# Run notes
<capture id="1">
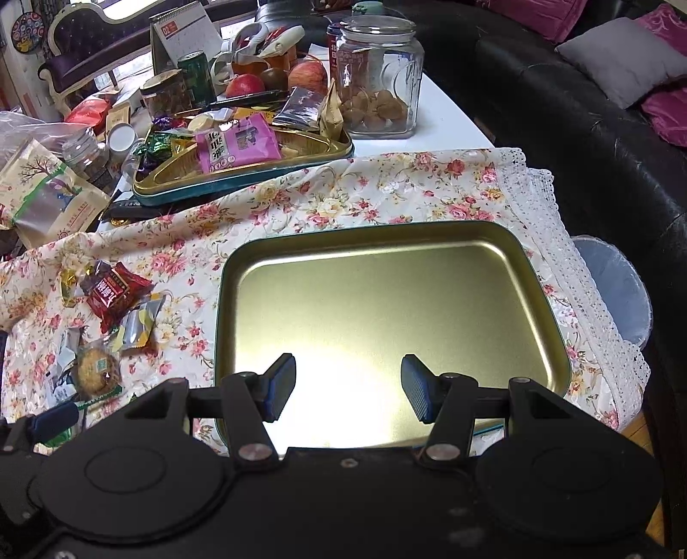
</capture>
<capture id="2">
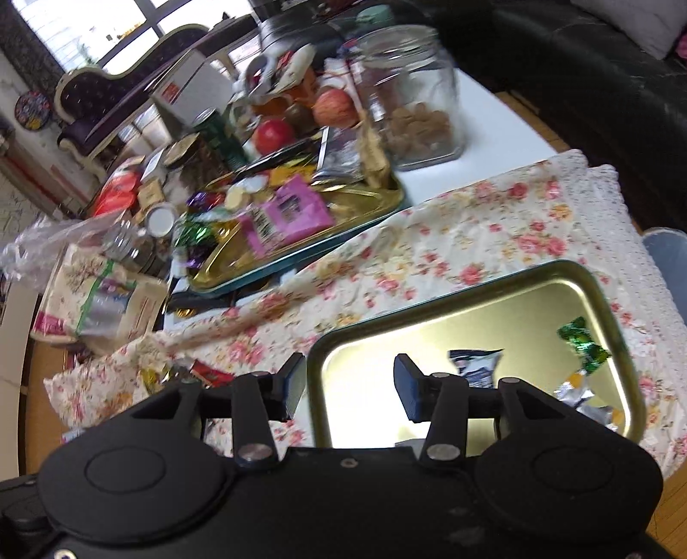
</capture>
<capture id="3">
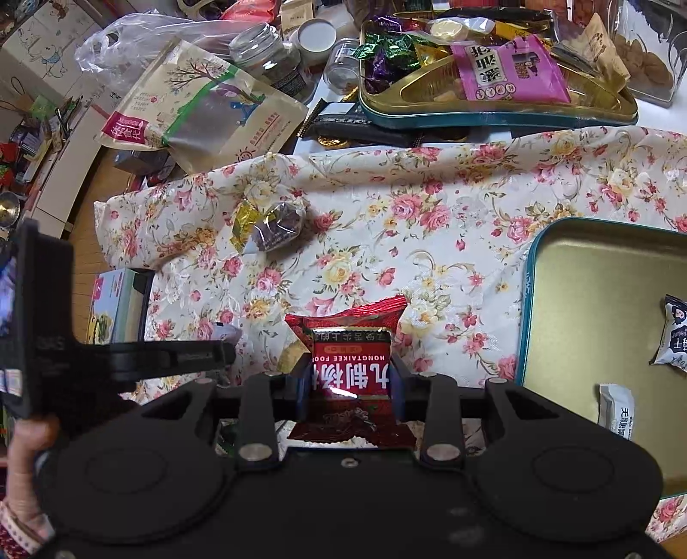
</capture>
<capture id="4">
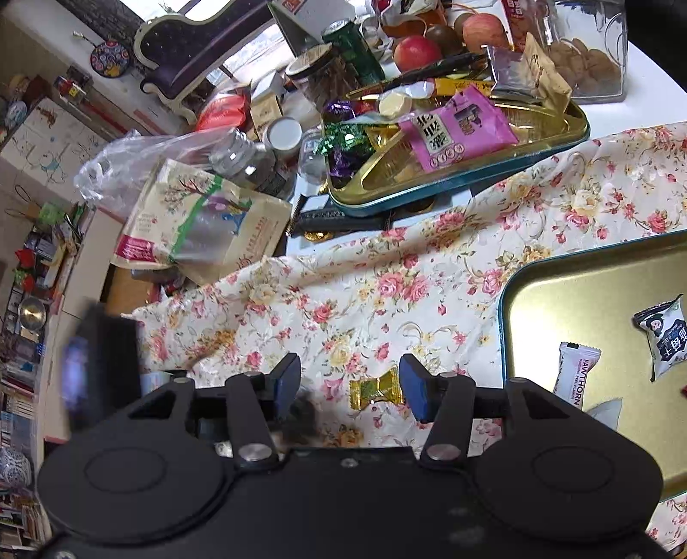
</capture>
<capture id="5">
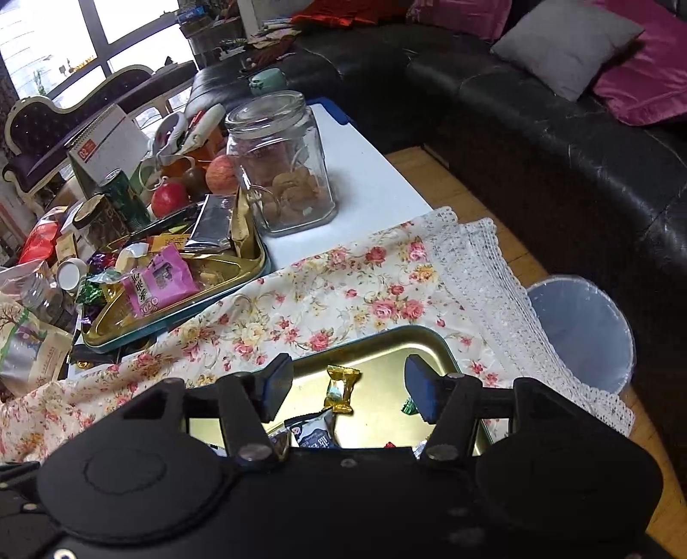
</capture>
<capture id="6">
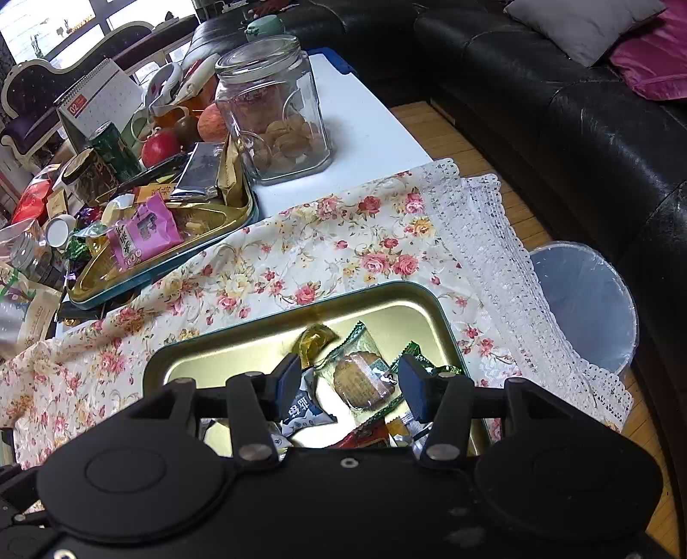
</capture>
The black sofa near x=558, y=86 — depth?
About 41.2 cm
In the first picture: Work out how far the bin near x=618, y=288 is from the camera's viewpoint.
About 39.8 cm
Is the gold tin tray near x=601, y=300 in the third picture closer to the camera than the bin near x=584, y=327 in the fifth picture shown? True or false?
True
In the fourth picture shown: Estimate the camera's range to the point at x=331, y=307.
About 34.8 cm
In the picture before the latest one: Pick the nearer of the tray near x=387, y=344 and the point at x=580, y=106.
The tray near x=387, y=344
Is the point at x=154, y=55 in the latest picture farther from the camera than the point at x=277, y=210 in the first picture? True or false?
True
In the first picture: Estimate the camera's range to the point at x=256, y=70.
About 56.8 cm
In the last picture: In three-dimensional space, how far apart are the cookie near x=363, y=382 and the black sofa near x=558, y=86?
About 59.4 cm
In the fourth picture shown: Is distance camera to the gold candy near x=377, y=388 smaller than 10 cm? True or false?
False
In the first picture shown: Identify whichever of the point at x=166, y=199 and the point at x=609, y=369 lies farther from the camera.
The point at x=166, y=199
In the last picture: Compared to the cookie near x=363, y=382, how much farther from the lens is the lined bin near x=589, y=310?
About 11.1 cm
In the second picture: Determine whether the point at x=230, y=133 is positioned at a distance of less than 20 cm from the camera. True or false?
False
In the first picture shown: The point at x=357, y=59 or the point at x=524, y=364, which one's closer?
The point at x=524, y=364
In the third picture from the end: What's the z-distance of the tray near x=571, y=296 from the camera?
About 22.3 cm
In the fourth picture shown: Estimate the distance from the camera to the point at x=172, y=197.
About 38.7 cm
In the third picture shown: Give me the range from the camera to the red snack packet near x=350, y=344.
About 13.3 cm
